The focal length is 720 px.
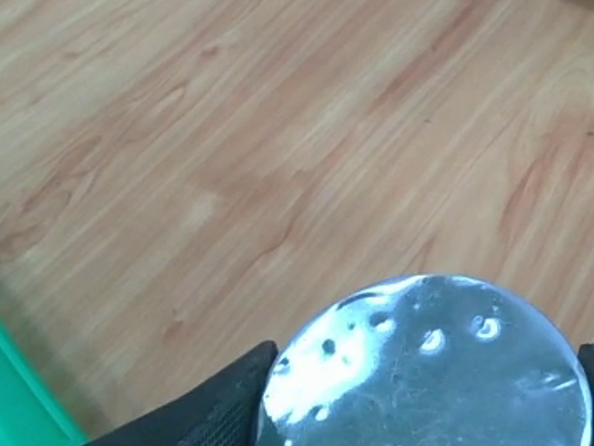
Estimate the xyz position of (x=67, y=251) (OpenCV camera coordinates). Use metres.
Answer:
(-0.103, 0.014, 0.361)

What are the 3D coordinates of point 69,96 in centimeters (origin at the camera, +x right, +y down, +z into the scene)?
(-12.1, -6.9, 43.3)

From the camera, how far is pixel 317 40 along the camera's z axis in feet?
1.386

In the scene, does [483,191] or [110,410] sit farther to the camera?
[483,191]

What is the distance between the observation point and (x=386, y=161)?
13.96 inches

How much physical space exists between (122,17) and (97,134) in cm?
10.0

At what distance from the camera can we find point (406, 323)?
119 millimetres

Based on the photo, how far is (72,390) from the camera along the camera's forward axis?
1.027 feet

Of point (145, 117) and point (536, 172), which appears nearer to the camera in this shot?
point (536, 172)

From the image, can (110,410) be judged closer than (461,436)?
No

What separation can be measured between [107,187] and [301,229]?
0.344 feet

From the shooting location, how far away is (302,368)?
11.8 centimetres

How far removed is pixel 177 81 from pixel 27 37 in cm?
11.2

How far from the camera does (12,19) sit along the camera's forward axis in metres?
0.493

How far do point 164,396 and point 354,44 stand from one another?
222 mm

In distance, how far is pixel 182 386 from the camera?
302 millimetres

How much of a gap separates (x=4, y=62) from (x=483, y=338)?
41.7 cm

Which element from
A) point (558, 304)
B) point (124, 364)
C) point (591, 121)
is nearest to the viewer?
point (558, 304)

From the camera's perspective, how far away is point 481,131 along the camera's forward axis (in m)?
0.353

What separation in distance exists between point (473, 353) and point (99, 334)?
0.795 feet

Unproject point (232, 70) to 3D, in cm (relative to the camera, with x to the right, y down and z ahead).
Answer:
(-3.3, -8.4, 42.1)

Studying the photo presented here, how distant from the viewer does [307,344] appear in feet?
0.397

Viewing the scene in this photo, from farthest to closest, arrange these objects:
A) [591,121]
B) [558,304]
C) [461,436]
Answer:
[591,121], [558,304], [461,436]
